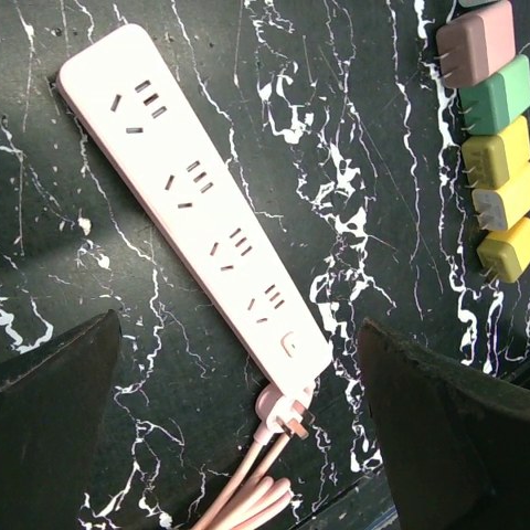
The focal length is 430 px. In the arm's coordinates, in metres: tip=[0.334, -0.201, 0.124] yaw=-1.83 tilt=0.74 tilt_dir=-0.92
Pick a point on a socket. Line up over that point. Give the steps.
Socket: pixel (118, 85)
Spot straight below the gripper: (145, 250)
Offset right in the image ~ -0.015 m
Offset up in the image ~ 0.082 m
Image right, in the arm's axes = (cos(yaw), sin(yaw)) = (cos(-1.83), sin(-1.83)) = (-0.256, -0.967)
Image up, in the arm's axes = (-sin(yaw), cos(yaw)) = (0.967, -0.256)
Move = offset right * image right + offset up * image up = -0.015 * (-0.256, -0.967) + 0.082 * (0.967, -0.256) = (0.083, -0.006) m
New position = tip + move = (0.334, -0.201) + (0.083, -0.006) = (0.417, -0.207) m
Length of the move = sqrt(0.083**2 + (-0.006)**2) = 0.083 m
Lined up to begin with (within 0.02 m)? 0.083 >= 0.02, so no
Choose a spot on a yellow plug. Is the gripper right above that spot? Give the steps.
Yellow plug: pixel (506, 253)
Spot straight below the gripper: (145, 250)
Offset right in the image ~ 0.292 m
Offset up in the image ~ -0.033 m
Image right, in the arm's axes = (cos(yaw), sin(yaw)) = (cos(-1.83), sin(-1.83)) = (-0.256, -0.967)
Image up, in the arm's axes = (-sin(yaw), cos(yaw)) = (0.967, -0.256)
Move = offset right * image right + offset up * image up = 0.292 * (-0.256, -0.967) + (-0.033) * (0.967, -0.256) = (-0.107, -0.274) m
New position = tip + move = (0.334, -0.201) + (-0.107, -0.274) = (0.227, -0.475) m
Length of the move = sqrt((-0.107)**2 + (-0.274)**2) = 0.294 m
Lined up (within 0.02 m)? 0.294 >= 0.02, so no
